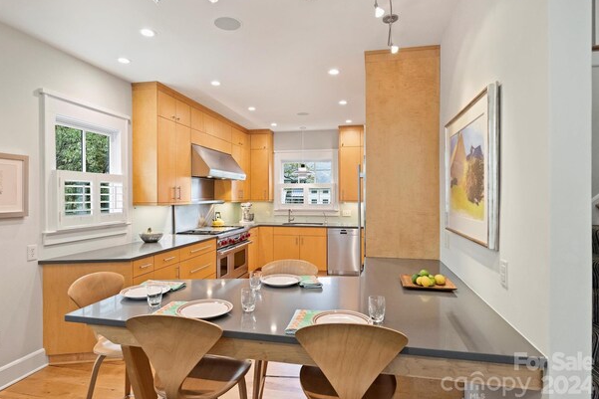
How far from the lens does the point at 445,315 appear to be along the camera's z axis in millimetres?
1471

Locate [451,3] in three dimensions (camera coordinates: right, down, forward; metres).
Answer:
(1.01, -1.30, 2.07)

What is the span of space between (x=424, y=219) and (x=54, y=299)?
3219mm

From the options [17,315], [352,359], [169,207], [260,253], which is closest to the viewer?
[352,359]

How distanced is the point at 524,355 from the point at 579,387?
164 millimetres

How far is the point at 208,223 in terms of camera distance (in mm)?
5373

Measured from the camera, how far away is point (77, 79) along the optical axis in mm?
2938

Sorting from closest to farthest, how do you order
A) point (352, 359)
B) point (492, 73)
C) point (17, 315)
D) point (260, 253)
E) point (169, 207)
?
point (352, 359)
point (492, 73)
point (17, 315)
point (169, 207)
point (260, 253)

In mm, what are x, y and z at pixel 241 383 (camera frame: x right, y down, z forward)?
(-289, 922, 1561)

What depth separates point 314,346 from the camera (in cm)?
115

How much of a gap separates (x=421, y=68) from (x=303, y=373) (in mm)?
2480

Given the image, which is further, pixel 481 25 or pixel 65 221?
pixel 65 221

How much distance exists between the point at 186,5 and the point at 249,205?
14.7 ft

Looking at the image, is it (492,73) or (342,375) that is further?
(492,73)

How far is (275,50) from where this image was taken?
9.02 feet

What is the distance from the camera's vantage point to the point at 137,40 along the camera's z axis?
257 centimetres

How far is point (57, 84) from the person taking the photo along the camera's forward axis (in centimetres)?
276

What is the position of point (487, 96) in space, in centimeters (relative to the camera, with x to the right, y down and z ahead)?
(91, -50, 152)

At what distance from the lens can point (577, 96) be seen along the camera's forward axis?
40.6 inches

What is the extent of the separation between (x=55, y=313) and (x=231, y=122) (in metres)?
3.77

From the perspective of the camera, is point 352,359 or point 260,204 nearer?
point 352,359

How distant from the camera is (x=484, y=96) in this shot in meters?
1.57

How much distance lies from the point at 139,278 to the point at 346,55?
2.78 meters
